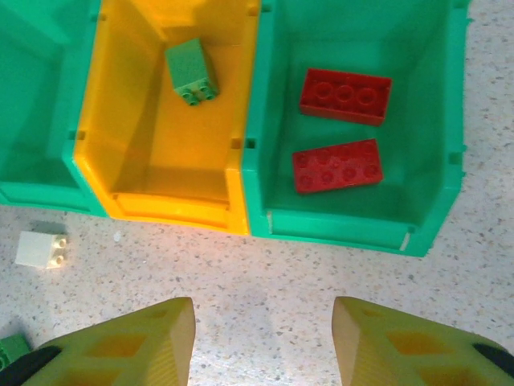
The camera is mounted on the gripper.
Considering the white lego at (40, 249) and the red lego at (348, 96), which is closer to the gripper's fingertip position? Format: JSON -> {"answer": "red lego"}
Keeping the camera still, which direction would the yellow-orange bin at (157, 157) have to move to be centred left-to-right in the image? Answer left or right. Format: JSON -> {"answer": "right"}
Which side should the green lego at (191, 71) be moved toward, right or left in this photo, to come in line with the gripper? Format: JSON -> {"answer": "right"}
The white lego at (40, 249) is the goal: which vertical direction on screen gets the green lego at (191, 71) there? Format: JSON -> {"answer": "down"}
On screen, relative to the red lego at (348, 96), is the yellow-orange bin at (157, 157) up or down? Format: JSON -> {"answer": "down"}
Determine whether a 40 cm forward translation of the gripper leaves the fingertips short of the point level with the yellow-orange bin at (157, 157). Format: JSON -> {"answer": false}
